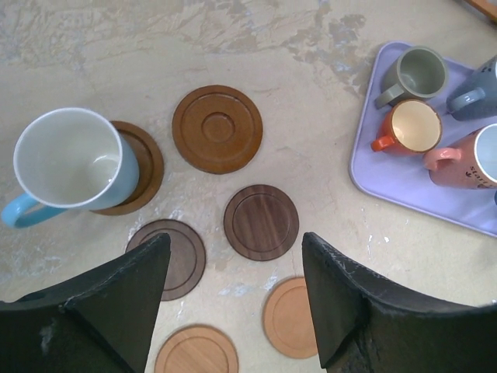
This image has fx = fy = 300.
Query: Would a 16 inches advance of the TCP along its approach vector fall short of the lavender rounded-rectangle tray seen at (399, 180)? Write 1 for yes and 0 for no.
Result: 0
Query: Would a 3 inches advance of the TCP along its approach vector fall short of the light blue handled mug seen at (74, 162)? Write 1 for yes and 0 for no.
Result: 1
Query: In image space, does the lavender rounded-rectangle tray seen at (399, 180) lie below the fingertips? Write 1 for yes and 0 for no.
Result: 0
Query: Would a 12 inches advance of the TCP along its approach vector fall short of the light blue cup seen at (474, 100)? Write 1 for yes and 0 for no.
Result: 0
